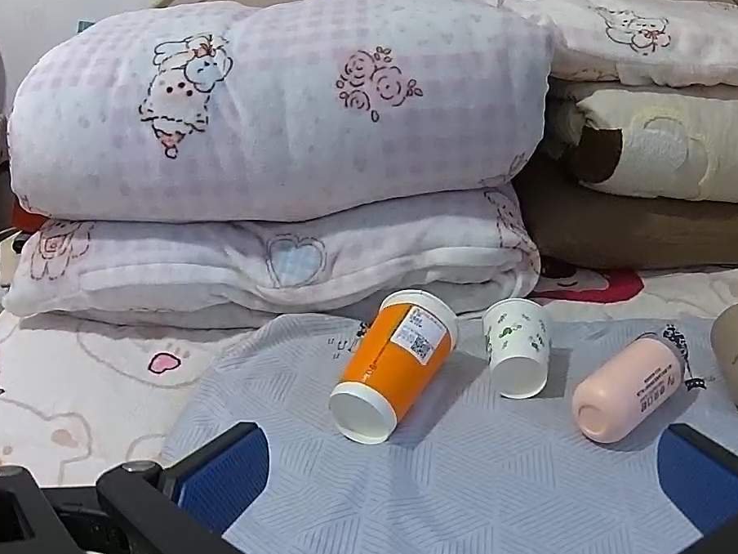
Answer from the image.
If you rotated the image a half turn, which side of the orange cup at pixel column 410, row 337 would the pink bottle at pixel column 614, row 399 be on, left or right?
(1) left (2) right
1
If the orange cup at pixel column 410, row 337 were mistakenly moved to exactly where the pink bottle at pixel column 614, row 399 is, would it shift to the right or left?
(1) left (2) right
2
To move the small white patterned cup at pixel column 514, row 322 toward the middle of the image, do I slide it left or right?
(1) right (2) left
2
